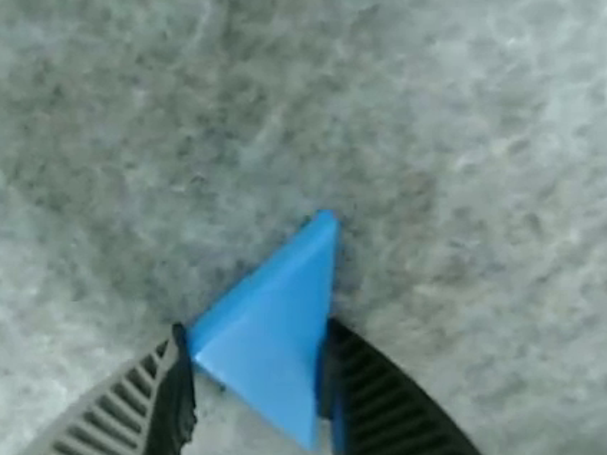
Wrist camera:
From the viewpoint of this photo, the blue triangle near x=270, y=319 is 4.5 in away.
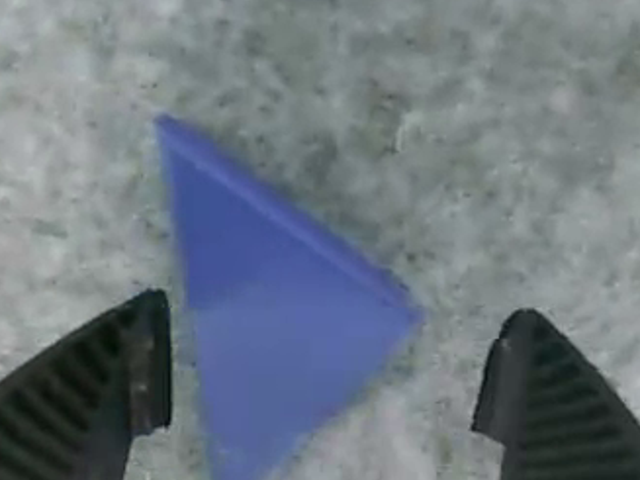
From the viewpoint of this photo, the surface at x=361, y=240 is 5.6 in away.
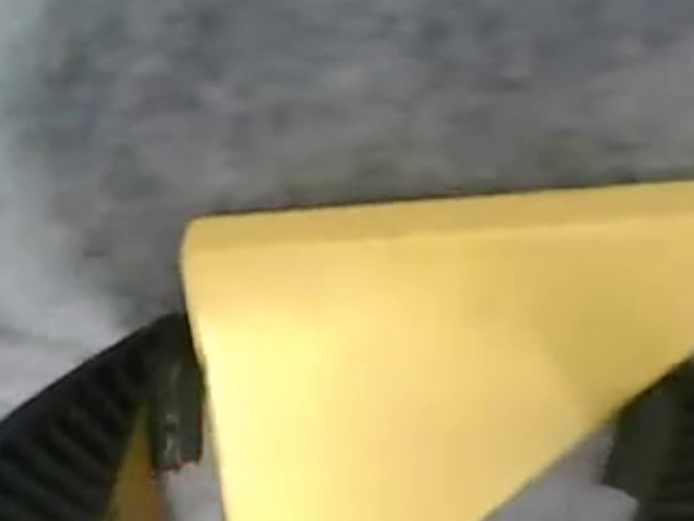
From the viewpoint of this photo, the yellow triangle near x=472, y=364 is 4.4 in away.
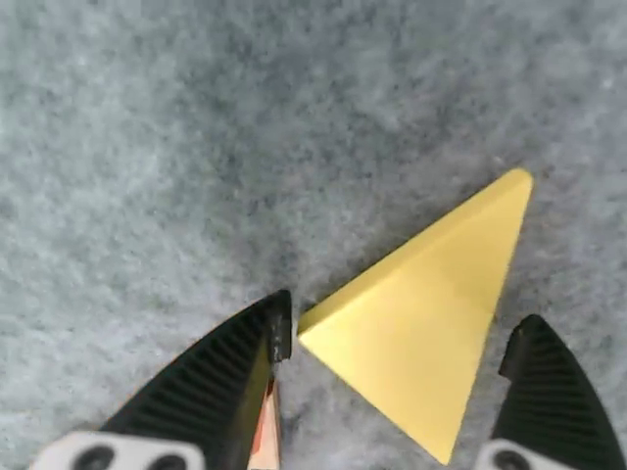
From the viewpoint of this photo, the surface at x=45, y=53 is 3.7 in away.
